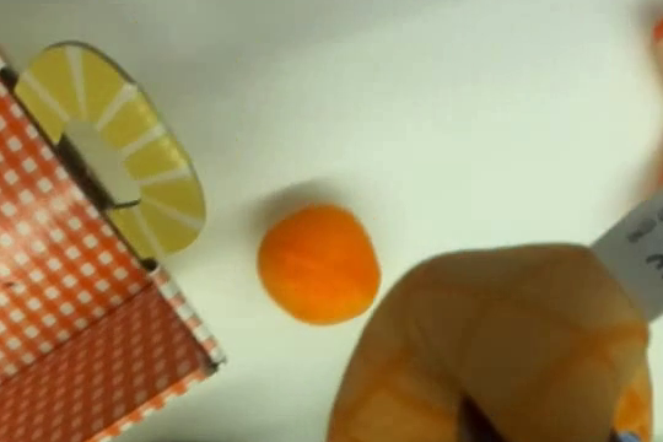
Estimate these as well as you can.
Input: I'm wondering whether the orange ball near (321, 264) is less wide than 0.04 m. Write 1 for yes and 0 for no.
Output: 0
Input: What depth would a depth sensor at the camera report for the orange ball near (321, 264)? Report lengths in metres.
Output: 0.397
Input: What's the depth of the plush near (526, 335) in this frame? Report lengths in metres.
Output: 0.157
